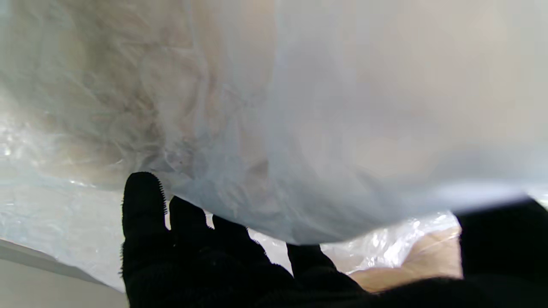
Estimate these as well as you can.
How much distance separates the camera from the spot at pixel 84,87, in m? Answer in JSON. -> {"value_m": 0.100}
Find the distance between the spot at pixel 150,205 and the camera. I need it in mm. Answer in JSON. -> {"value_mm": 107}
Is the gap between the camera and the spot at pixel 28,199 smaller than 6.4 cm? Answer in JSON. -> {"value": false}
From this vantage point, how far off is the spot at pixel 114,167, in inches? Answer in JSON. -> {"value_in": 5.2}
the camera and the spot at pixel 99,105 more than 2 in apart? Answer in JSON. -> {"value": true}
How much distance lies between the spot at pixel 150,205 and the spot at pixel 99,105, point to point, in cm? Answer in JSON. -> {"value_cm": 5.1}
